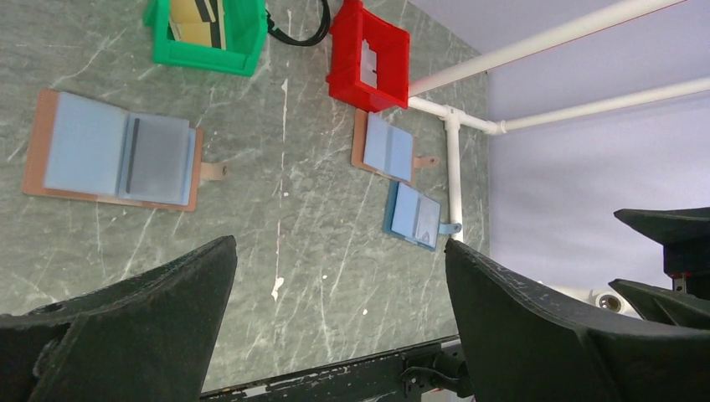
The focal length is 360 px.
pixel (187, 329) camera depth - 0.106 meters.
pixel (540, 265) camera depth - 0.863 meters.
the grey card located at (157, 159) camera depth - 0.415 meters.
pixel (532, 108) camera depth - 0.915 meters.
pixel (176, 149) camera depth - 0.429 meters.
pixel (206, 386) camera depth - 0.435 meters.
